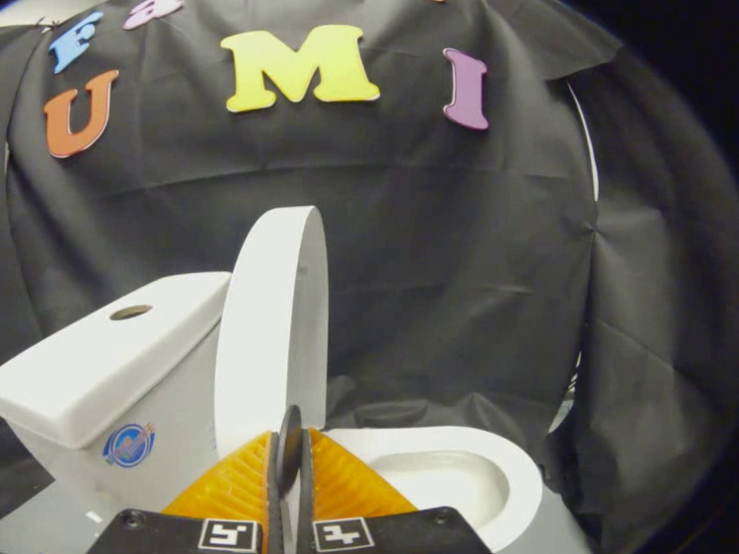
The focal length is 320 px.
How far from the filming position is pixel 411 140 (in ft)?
2.69

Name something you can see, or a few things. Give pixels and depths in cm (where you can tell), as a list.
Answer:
- tank (102,363): 16.0 cm
- toilet lid (274,333)
- bowl (442,475): 46.5 cm

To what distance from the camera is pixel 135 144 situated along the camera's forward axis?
0.71 meters

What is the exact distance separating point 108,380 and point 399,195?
84.7 cm

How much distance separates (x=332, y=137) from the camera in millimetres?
795

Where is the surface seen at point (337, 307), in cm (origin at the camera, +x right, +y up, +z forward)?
(-9.6, -10.6, 97.6)

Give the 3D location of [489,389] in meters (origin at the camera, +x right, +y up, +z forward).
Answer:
(0.468, -0.450, 1.045)

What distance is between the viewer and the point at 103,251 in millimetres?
788

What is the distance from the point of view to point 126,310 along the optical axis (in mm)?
288

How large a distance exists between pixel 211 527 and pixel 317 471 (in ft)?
0.17

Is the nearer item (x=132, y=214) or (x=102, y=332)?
(x=102, y=332)

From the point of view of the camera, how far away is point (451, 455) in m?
0.46

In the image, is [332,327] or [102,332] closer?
[102,332]

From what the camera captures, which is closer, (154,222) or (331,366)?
(154,222)

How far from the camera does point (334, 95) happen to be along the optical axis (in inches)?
28.91

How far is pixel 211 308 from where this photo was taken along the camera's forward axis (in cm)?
33.7

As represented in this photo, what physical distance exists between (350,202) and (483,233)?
0.42 m

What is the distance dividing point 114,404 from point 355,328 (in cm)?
87.3
